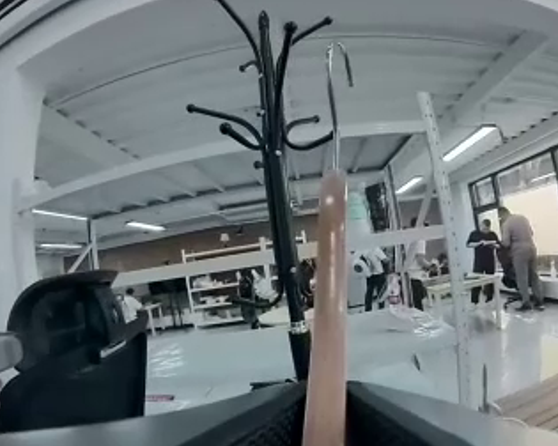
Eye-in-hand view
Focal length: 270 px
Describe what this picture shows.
It shows a bright indoor workspace with a black coat stand, white metal framing, shelves, tables and several people in the background.
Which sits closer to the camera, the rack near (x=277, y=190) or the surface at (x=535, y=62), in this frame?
The rack near (x=277, y=190)
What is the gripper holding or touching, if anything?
A wooden clothes hanger
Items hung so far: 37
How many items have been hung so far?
So far, 37 items have been hung.
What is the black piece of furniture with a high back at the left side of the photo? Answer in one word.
Chair
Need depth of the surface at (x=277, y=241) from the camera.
0.55 m
